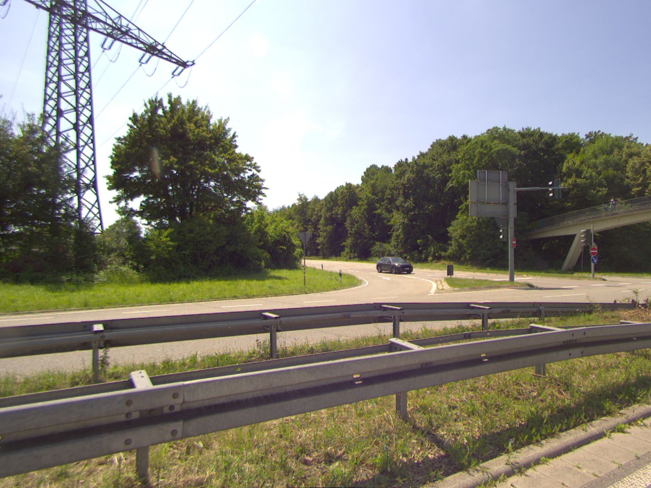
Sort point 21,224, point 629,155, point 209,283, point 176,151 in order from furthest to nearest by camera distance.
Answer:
point 629,155 > point 176,151 > point 21,224 > point 209,283

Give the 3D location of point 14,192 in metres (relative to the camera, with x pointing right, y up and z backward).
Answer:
(-15.08, 2.38, -19.87)

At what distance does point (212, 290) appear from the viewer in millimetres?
16739

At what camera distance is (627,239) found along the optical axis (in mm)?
45895

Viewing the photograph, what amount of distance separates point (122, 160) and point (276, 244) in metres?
15.3

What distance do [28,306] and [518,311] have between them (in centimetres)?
1360

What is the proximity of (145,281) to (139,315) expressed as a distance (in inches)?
369

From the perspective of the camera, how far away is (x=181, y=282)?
1878cm

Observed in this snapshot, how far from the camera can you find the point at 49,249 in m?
20.1

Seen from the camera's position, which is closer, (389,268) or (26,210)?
(26,210)

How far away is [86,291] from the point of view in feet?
50.1

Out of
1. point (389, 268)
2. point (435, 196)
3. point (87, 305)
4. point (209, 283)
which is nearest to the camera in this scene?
point (87, 305)

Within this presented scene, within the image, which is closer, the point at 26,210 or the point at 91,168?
the point at 26,210

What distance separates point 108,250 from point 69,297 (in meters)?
8.99

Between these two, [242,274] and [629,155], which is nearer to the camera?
[242,274]

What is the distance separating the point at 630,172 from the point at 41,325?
2483 inches

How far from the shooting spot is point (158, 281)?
1896 centimetres

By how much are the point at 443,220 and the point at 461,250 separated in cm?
1256

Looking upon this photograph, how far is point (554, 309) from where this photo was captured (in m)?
8.63

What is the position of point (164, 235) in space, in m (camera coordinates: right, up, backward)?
(-8.10, 0.39, -20.42)

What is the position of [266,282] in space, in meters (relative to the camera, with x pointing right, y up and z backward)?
(-3.01, -1.86, -20.52)

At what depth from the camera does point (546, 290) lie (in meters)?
16.5

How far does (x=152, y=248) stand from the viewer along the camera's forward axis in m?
21.3
